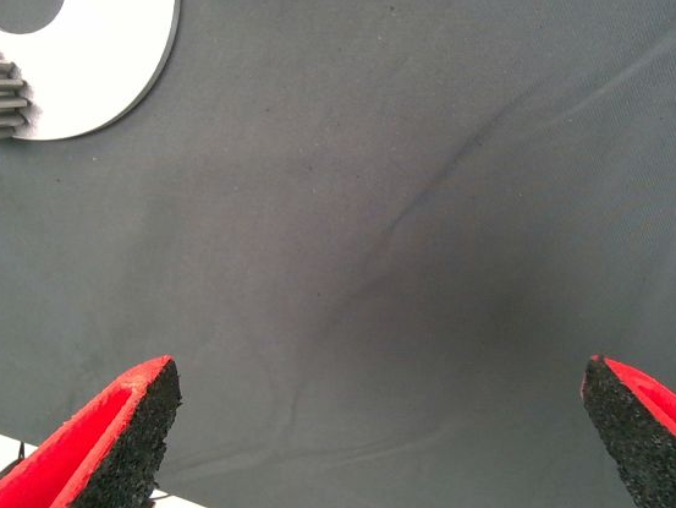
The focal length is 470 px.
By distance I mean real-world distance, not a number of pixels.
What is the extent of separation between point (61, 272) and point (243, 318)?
95 millimetres

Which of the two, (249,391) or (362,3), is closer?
(362,3)

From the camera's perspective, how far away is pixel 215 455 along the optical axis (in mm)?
275

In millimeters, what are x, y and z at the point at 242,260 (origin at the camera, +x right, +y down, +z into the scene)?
(-47, 3, 233)

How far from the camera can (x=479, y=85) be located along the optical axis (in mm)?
201

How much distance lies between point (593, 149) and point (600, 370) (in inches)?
5.84

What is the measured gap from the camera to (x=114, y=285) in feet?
0.79

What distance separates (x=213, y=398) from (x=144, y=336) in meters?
0.05

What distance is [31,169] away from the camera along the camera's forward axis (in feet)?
0.72

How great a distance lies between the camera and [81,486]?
0.06 m

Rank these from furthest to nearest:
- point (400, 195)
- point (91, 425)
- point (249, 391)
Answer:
1. point (249, 391)
2. point (400, 195)
3. point (91, 425)

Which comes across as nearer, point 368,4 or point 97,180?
point 368,4

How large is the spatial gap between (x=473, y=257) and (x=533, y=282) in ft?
0.11

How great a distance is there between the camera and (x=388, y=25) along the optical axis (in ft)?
0.64

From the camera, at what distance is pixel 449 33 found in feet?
0.64

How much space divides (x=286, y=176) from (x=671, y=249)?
7.31 inches

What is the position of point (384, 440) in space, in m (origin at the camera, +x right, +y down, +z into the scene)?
(0.026, 0.106, 0.266)

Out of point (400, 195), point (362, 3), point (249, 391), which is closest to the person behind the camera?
point (362, 3)

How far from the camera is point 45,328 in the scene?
0.818 feet

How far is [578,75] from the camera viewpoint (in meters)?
0.20

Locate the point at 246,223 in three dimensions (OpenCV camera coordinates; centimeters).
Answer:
(-4.4, -1.5, 22.6)

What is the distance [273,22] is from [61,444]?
178 mm

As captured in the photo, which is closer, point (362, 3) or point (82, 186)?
point (362, 3)
